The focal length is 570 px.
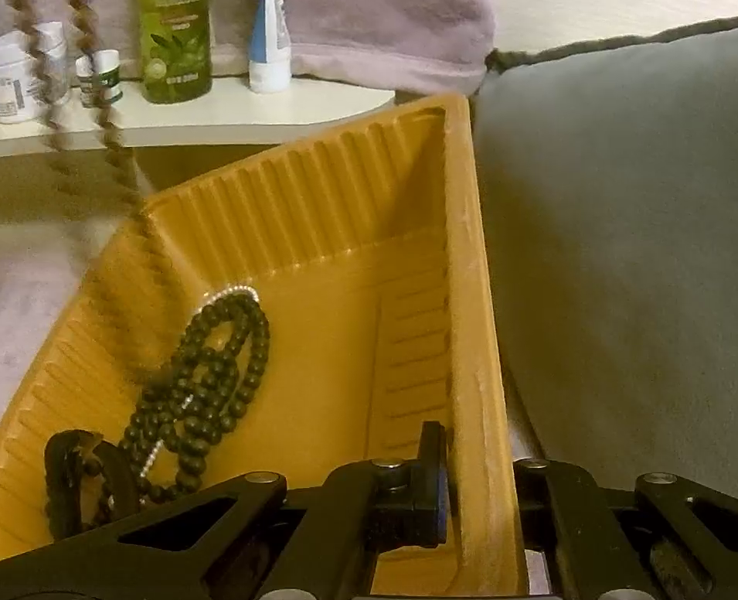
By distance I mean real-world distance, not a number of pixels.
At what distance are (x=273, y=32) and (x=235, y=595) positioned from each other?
32.8cm

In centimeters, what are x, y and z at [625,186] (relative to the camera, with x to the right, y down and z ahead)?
(9.8, -4.4, 20.3)

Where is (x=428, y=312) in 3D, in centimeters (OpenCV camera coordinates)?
(2.4, 0.5, 22.9)

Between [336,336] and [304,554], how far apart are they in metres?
0.187

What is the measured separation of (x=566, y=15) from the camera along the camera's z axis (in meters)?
0.378

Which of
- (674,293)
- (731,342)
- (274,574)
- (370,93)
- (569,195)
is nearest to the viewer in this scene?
(274,574)

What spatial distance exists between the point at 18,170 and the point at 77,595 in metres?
0.485

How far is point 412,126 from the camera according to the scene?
278 millimetres

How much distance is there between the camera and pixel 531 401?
24.7 cm

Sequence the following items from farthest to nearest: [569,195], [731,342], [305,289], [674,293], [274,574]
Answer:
[305,289] > [569,195] > [674,293] > [731,342] > [274,574]

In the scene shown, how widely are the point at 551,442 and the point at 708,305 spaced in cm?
9.7

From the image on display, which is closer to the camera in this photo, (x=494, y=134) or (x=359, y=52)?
(x=494, y=134)

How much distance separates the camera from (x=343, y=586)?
6.2 cm

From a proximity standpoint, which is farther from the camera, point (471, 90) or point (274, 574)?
point (471, 90)

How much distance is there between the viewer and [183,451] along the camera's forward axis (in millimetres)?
237

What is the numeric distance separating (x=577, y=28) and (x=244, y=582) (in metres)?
0.436

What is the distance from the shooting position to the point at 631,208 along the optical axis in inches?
7.85

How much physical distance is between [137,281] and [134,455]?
0.320 feet

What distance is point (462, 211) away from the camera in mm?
176

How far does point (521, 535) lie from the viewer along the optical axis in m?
0.090

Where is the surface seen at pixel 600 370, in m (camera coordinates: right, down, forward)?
(0.088, 0.027, 0.206)

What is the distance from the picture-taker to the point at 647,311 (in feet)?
0.613
